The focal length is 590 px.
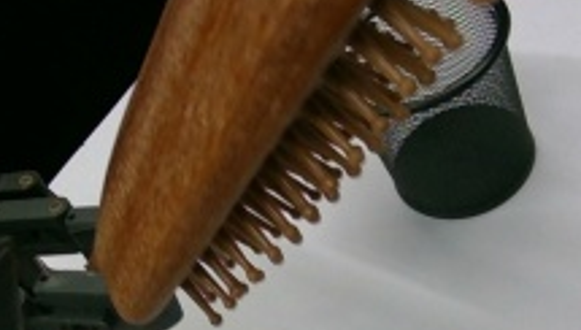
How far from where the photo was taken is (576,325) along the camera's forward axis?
27.5 centimetres

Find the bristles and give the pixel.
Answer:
[317,152]

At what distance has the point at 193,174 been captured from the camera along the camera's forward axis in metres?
0.099

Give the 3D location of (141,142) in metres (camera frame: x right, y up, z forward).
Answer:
(-0.029, 0.004, 0.112)

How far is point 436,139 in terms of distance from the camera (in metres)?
0.292

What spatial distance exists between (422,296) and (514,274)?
4.8 centimetres

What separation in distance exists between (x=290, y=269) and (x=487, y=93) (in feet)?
0.532

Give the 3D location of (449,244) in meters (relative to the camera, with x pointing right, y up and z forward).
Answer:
(0.089, -0.045, 0.332)

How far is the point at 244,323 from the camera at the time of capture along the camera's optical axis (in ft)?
1.187

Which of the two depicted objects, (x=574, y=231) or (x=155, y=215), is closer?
(x=155, y=215)

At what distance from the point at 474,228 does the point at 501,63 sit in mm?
97

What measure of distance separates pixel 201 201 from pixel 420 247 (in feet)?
0.845

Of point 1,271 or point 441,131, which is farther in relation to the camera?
point 441,131

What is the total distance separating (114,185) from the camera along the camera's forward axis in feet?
0.411

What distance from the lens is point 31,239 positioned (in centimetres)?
19.7

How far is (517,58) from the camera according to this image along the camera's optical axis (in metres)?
0.394

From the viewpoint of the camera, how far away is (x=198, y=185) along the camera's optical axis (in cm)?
9.9

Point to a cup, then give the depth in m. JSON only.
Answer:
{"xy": [460, 112], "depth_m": 0.281}

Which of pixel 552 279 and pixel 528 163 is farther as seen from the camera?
pixel 528 163
